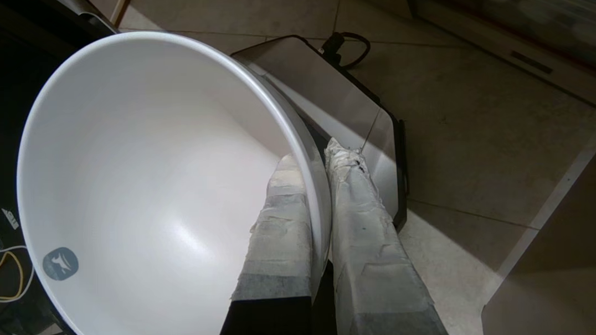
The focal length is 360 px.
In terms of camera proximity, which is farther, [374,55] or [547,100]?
[374,55]

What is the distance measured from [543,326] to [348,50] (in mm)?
641

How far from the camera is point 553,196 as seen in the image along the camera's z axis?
66.0 cm

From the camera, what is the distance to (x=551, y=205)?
66.0cm

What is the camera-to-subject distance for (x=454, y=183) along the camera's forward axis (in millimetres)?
733

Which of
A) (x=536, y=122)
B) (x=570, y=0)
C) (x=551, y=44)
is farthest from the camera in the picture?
(x=536, y=122)

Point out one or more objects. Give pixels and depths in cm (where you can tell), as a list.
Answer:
- floor (487, 121): 71.3 cm
- small plain white ceramic bowl (154, 197)

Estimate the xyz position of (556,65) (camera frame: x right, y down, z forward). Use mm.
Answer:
(418, -166, 589)

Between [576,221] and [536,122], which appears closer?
[576,221]

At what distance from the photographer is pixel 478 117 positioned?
0.721 metres

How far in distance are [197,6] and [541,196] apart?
3.144 ft

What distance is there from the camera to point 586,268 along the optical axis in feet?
1.277

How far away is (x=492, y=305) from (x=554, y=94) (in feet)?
1.322

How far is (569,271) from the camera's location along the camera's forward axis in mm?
429

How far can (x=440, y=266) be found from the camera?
28.88 inches

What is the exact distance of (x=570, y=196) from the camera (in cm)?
60.4

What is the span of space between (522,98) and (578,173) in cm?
16.7

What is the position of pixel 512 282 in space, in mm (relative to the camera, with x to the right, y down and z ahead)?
(375, 201, 627)
